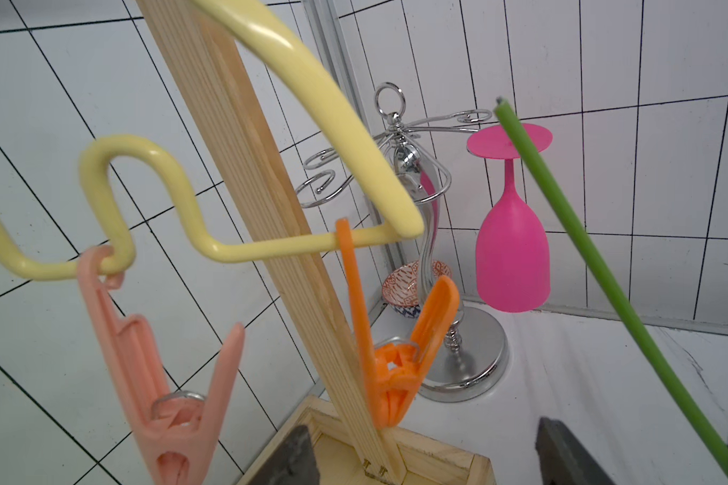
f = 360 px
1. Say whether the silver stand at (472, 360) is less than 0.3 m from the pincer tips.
No
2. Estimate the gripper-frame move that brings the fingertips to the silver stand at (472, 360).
Right: 0.068 m, down: 0.253 m, forward: 0.276 m
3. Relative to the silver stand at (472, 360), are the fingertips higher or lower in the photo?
Lower
